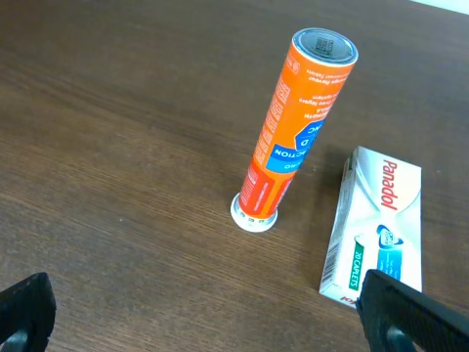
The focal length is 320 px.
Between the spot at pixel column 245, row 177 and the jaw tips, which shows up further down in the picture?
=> The jaw tips.
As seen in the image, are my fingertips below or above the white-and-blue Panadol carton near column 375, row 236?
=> Below.
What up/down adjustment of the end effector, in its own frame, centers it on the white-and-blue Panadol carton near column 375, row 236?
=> Down: 5.4 cm.
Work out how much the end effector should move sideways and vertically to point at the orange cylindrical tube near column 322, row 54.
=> Right: 4.7 cm and up: 6.0 cm.
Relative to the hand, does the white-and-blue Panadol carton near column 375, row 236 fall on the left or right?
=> Right.
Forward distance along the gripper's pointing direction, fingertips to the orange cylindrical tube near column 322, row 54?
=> 6.8 cm.
